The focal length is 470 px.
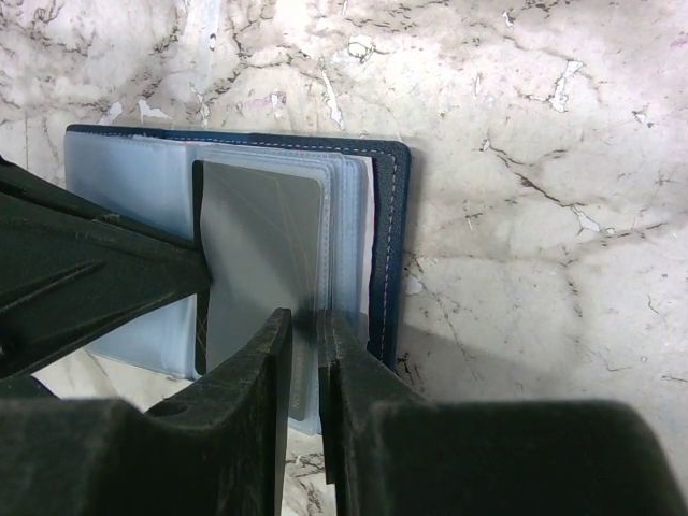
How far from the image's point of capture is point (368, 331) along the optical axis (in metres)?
0.147

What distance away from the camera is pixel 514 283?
0.425 ft

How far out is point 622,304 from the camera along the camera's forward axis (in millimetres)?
117

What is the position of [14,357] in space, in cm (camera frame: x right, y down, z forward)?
(-11.4, 3.4, 15.5)

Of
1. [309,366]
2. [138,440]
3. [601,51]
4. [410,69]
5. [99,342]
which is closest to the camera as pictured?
[138,440]

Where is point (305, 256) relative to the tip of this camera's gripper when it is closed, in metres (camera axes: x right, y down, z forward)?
(0.000, -0.020, 0.001)

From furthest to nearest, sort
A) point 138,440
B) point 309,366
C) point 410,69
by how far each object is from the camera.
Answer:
point 309,366 > point 410,69 > point 138,440

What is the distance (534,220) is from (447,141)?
0.032 metres

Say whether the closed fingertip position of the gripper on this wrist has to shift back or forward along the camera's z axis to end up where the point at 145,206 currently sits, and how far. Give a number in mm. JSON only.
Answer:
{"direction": "forward", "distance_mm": 29}

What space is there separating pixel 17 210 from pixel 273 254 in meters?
0.081

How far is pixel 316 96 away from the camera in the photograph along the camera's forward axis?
15.0cm

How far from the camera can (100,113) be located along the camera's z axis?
205 millimetres

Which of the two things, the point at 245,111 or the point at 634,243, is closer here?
the point at 634,243

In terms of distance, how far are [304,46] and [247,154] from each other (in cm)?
3.9

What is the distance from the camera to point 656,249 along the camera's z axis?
0.112m

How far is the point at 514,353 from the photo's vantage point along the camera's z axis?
0.132 meters

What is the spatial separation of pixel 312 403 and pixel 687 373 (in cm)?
10.7

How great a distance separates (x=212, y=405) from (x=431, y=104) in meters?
0.101

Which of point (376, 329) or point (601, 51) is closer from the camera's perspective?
point (601, 51)

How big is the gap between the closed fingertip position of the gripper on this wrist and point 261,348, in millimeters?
44

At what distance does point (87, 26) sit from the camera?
0.657 ft

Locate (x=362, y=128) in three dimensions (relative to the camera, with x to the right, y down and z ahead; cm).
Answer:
(0.6, -4.0, 14.4)

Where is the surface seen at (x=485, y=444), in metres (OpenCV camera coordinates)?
(0.010, 0.013, 0.032)

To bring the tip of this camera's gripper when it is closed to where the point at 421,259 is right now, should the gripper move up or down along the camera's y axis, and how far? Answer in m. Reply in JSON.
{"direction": "up", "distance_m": 0.019}

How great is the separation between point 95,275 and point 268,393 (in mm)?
101

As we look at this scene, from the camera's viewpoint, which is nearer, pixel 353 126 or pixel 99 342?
pixel 353 126

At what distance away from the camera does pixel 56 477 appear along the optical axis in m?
0.030
